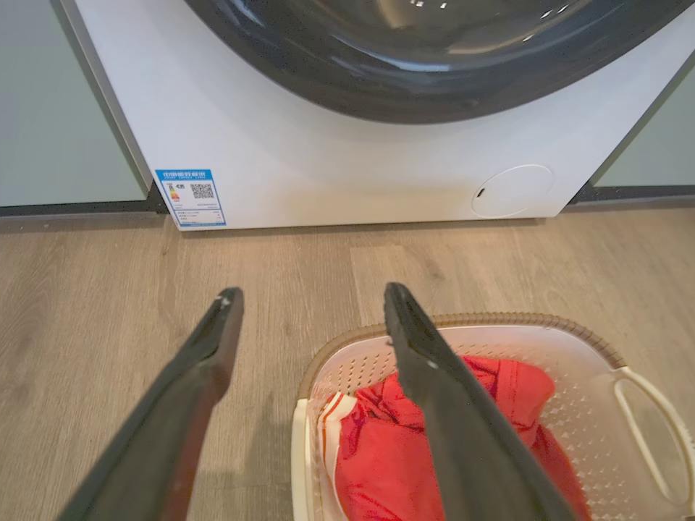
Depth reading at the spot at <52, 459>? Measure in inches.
14.2 inches
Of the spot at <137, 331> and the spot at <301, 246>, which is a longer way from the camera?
The spot at <301, 246>
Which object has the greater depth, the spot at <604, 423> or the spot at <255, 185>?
The spot at <255, 185>
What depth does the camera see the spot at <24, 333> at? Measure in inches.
17.4 inches
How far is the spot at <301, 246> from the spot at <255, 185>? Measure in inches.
5.3 inches
